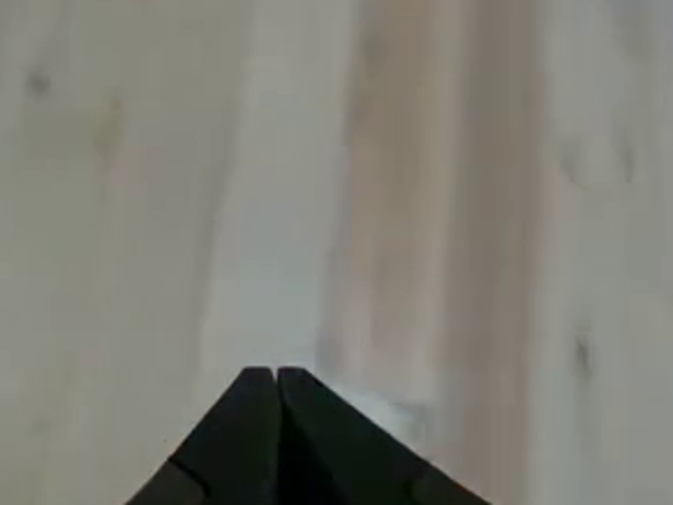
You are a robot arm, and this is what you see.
(1) How far is the spot at 389,186 from me, looking through this camera, in m?
Solution: 0.308
(2) dist the spot at 163,209 to the spot at 262,473, in m?
Solution: 0.219
(3) Report the point-to-point distance between the spot at 174,170 and the spot at 176,473. Measure in m.
Solution: 0.226
